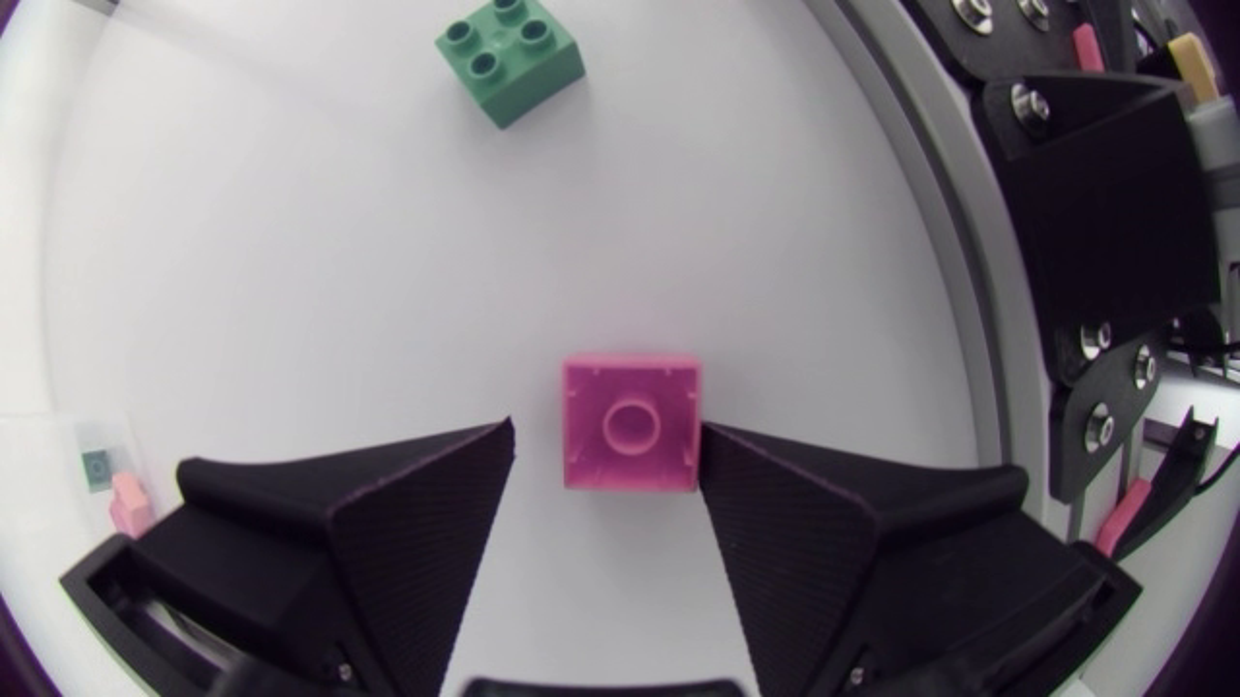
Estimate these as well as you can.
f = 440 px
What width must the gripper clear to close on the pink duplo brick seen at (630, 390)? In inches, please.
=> 1.2 in
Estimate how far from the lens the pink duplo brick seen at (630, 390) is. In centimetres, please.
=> 9.6 cm
